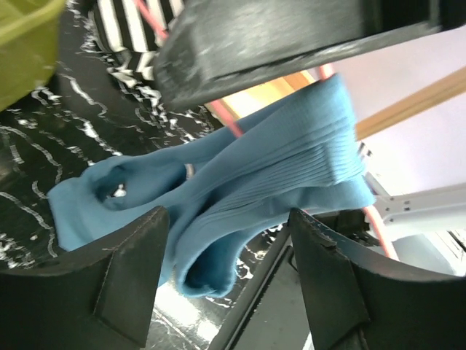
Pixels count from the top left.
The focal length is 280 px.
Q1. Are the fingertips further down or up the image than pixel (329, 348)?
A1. up

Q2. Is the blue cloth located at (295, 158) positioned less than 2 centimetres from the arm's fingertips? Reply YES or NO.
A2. NO

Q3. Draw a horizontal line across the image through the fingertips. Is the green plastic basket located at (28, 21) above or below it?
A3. above

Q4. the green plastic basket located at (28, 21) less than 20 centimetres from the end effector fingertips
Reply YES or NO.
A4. NO

